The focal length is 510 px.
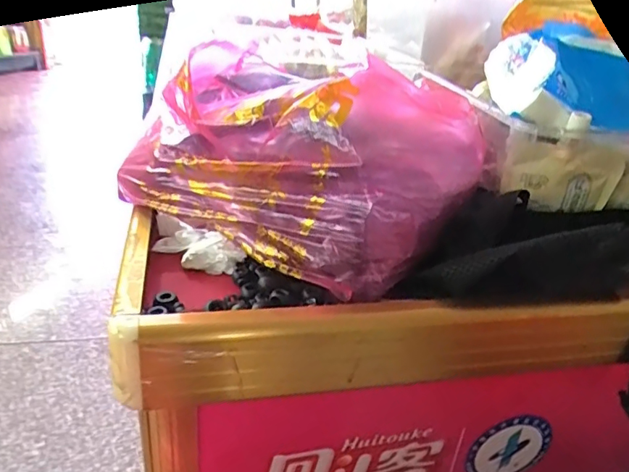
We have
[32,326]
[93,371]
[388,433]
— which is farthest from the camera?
[32,326]

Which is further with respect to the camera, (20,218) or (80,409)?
(20,218)

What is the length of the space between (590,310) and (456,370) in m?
0.118

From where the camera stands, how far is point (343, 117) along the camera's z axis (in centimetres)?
35.0

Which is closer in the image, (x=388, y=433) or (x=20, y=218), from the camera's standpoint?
(x=388, y=433)

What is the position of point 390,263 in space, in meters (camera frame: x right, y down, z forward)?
(0.059, 0.021, 0.391)

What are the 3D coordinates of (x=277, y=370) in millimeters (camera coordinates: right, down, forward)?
(-26, 94, 356)

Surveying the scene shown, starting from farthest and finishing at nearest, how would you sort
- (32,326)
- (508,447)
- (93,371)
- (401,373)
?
(32,326) > (93,371) > (508,447) > (401,373)

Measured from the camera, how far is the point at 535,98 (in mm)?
407

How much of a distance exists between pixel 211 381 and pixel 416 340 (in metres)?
0.151

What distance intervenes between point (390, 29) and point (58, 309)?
1249 millimetres

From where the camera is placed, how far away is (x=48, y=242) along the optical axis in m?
1.874

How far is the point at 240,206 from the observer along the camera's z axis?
417 millimetres

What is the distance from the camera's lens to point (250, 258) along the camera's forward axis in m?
0.433

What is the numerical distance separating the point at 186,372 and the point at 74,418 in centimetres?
98.4

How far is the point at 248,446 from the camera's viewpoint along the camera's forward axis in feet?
1.338

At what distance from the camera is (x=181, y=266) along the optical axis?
0.429 metres

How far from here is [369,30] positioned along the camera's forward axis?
882mm

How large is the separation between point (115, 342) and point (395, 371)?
200 millimetres

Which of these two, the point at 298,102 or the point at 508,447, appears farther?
the point at 508,447

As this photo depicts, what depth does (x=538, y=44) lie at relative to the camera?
0.431 meters

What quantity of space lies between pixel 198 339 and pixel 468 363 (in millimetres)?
210

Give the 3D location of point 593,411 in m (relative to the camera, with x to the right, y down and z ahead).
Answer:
(0.272, 0.171, 0.495)
